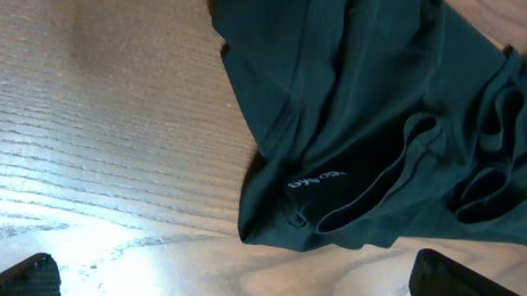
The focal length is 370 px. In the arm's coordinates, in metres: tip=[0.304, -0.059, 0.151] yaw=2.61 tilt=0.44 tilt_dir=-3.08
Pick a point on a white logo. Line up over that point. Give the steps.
White logo: pixel (304, 182)
Spot straight below the gripper: (135, 139)
Gap right in the picture ≈ 0.125 m
Gap up in the picture ≈ -0.041 m
Picture right, in the arm's axes = (cos(yaw), sin(yaw)) = (cos(2.61), sin(2.61)) = (-0.862, 0.507)
Picture up, in the arm's axes = (-sin(yaw), cos(yaw)) = (-0.507, -0.862)
Move = gap right * picture right + gap up * picture up = 0.125 * (-0.862, 0.507) + (-0.041) * (-0.507, -0.862) = (-0.087, 0.099) m
Goal = tip + move = (0.304, -0.059) + (-0.087, 0.099) = (0.217, 0.040) m
Length of the move = sqrt((-0.087)^2 + 0.099^2) = 0.132 m
Lined up before moving (within 0.02 m)? 0.132 >= 0.02, so no
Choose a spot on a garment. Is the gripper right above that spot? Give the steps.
Garment: pixel (418, 128)
Spot straight below the gripper: (135, 139)
Gap right in the picture ≈ 0.222 m
Gap up in the picture ≈ -0.001 m
Picture right, in the arm's axes = (cos(yaw), sin(yaw)) = (cos(2.61), sin(2.61)) = (-0.862, 0.507)
Picture up, in the arm's axes = (-sin(yaw), cos(yaw)) = (-0.507, -0.862)
Move = gap right * picture right + gap up * picture up = 0.222 * (-0.862, 0.507) + (-0.001) * (-0.507, -0.862) = (-0.191, 0.113) m
Goal = tip + move = (0.304, -0.059) + (-0.191, 0.113) = (0.113, 0.054) m
Length of the move = sqrt((-0.191)^2 + 0.113^2) = 0.222 m
Lined up (within 0.02 m)? 0.222 >= 0.02, so no
